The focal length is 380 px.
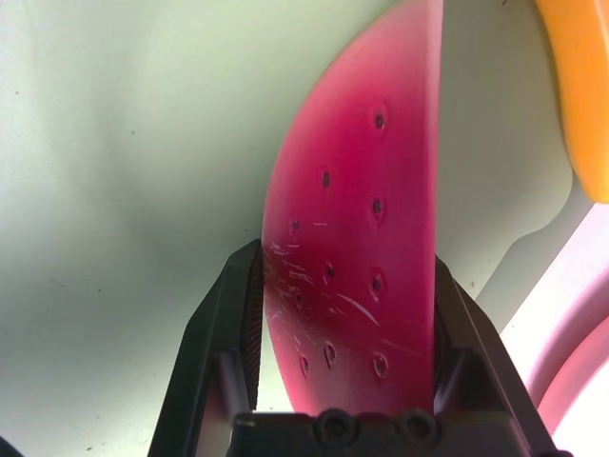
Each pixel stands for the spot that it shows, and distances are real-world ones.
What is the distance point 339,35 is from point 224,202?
0.07 m

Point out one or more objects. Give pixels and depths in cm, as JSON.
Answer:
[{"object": "wedge", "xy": [357, 238], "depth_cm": 9.2}]

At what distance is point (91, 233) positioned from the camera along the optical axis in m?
0.13

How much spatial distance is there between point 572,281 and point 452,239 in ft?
0.19

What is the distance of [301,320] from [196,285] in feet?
0.15

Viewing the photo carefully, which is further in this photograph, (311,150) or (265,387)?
(265,387)

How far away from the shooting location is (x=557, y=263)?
14.9cm

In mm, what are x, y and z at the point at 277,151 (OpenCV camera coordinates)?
(-7, -26, 126)

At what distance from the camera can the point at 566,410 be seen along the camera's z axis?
170 millimetres

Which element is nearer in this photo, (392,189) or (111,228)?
(392,189)

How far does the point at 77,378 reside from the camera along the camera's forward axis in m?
0.15

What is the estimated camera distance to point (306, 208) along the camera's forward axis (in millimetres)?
105

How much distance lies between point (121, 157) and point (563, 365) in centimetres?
20.6

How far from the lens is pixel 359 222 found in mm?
91

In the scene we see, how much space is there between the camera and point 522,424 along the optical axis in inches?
2.61

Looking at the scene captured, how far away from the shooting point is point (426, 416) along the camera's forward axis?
62 mm

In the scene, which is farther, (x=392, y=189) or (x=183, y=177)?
(x=183, y=177)

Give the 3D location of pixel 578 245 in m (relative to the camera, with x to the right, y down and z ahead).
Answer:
(0.110, 0.007, 0.146)
